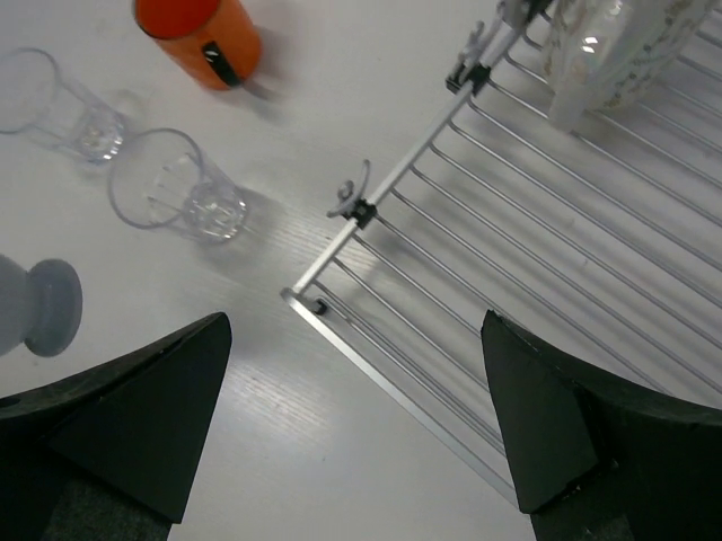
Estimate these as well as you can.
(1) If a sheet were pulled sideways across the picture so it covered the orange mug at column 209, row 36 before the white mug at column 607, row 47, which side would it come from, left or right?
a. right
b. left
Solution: b. left
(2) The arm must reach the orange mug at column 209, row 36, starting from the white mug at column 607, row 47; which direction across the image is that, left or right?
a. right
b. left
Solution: b. left
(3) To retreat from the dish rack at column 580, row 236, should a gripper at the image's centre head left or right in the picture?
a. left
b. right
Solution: a. left
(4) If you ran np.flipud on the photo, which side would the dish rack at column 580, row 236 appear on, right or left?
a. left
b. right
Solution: b. right
